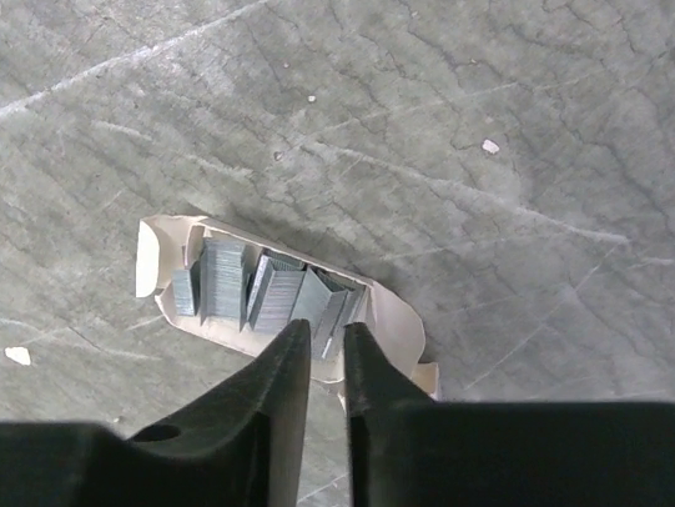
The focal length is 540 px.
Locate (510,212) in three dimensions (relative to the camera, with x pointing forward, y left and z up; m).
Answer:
(0.148, -0.048, 0.011)

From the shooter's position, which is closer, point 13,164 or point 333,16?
point 333,16

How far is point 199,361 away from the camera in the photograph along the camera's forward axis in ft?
0.623

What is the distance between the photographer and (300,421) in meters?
0.129

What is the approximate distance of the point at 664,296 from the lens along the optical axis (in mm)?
153

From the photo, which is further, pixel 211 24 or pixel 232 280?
pixel 232 280

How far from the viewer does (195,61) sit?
0.143 metres

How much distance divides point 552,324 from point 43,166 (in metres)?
0.161

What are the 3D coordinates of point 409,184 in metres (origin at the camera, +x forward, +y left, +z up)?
(0.149, -0.020, 0.019)

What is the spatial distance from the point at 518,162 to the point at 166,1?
99mm

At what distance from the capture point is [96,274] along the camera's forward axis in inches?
7.05

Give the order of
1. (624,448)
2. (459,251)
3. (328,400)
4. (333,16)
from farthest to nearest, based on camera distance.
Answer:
(328,400) → (459,251) → (333,16) → (624,448)

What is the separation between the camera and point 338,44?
0.444 ft

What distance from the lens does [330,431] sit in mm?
196

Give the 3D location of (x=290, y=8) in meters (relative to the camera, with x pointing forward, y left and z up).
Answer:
(0.133, 0.012, 0.060)

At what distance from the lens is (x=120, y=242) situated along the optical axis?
0.565 ft

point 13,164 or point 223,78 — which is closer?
point 223,78

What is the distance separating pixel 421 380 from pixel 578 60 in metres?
0.103

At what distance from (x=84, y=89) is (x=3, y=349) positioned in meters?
0.110

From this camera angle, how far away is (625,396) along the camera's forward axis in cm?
17.0

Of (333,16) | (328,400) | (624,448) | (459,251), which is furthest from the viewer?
(328,400)

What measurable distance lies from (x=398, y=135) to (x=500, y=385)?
0.089 meters
